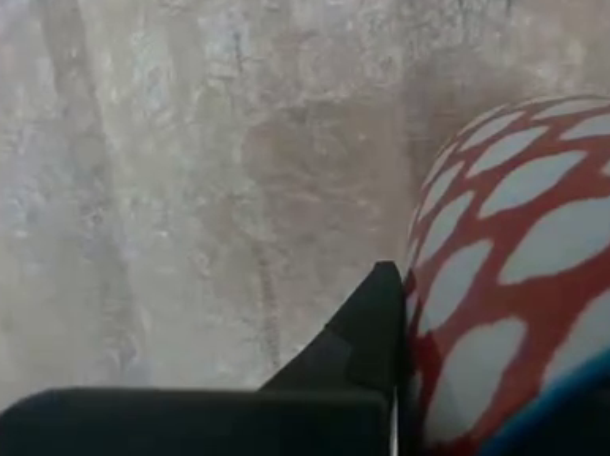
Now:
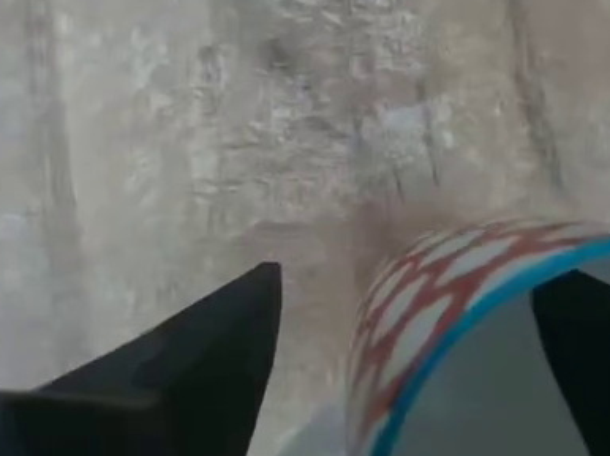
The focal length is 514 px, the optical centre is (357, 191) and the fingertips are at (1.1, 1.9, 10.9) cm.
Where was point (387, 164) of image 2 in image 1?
[442, 24]
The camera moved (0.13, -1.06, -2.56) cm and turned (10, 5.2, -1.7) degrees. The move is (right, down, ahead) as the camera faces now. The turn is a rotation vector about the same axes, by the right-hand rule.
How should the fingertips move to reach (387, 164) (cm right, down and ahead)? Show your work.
Same point in image 1: (442, 24)
Lens distortion: small
With the camera's turn undone = (442, 24) rotated by (-10, -5.2, 1.7) degrees = (396, 122)
Parallax in y = 122 - 164 = -42 px
Pixels from centre = 122 - 191 = -69 px
Depth = (focal length × move down - pixels from centre × move ahead) / parallax = (514 × (-1.06) - (-69) × (-2.56)) / (-42) = (-544.84 - 176.64) / (-42) = -721.48 / (-42) = 17.2 cm
Right of the camera = (x - centre x) × depth / focal length = (387 - 357) × 17.2 / 514 = 1.0 cm
Down from the camera = (y - centre y) × depth / focal length = (164 - 191) × 17.2 / 514 = -0.9 cm
From the fingertips = (right, down, depth) - fingertips = (1.0, -0.9, 17.2) - (1.1, 1.9, 10.9) = (-0.1, -2.8, 6.3) cm
Between the fingers? no
